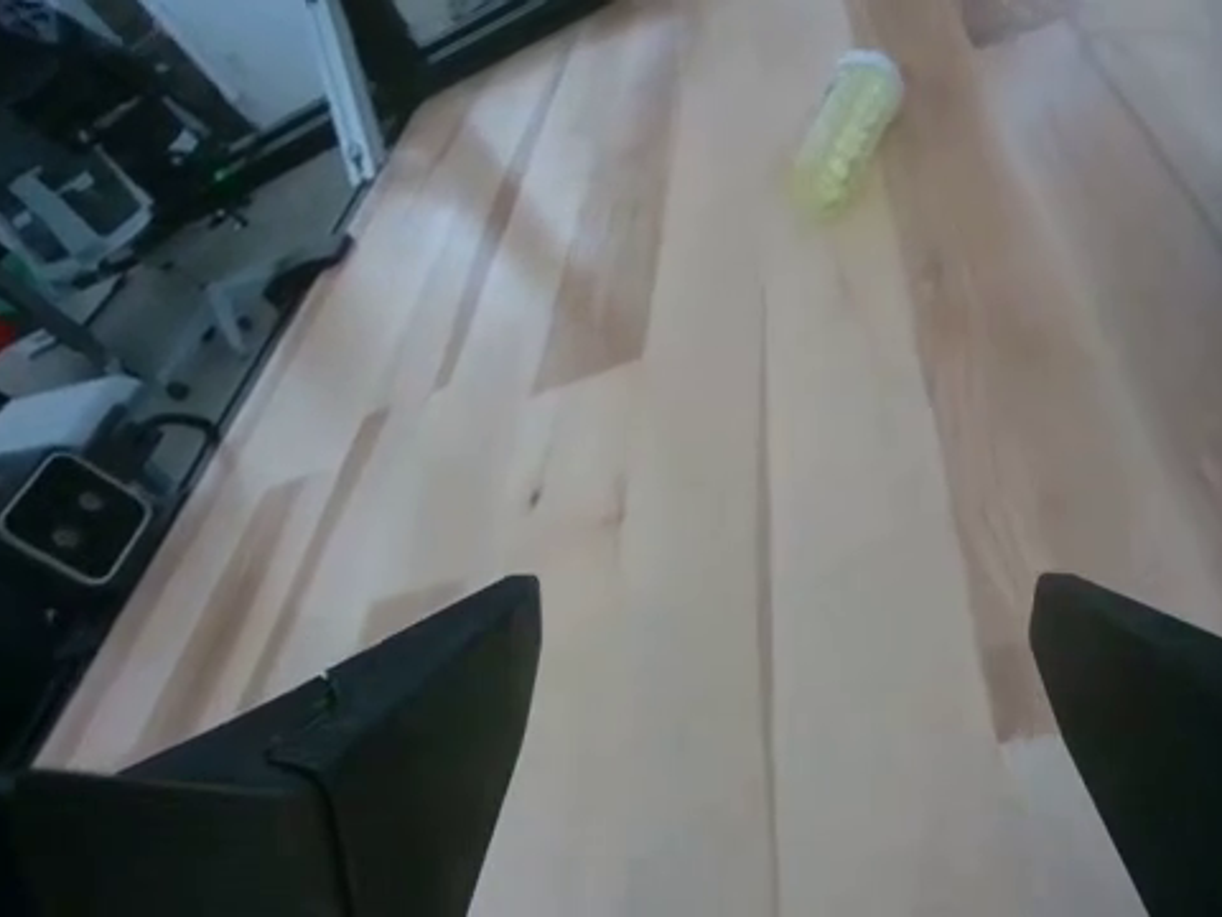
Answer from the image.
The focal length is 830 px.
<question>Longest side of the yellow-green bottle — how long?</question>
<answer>about 6.2 centimetres</answer>
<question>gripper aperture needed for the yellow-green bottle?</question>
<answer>about 2.3 centimetres</answer>
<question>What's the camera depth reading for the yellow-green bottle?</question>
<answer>about 29.1 centimetres</answer>
